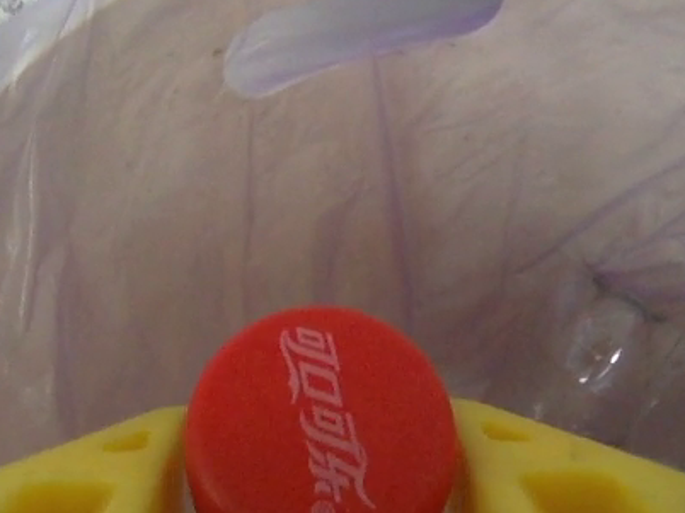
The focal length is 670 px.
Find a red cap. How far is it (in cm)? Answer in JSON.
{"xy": [321, 445], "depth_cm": 7.3}
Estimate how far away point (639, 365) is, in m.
0.244
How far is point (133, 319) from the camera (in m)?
0.210
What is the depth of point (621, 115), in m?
0.220
